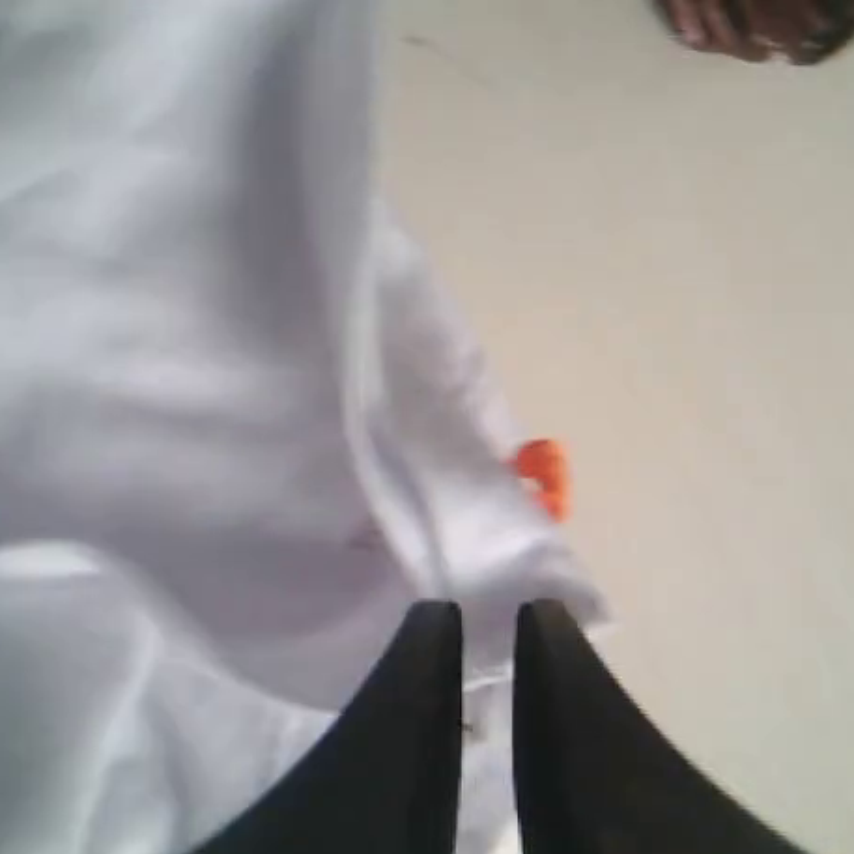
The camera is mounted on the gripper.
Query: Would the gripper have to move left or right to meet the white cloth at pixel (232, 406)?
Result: left
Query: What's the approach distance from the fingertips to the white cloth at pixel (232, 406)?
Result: 7.1 cm
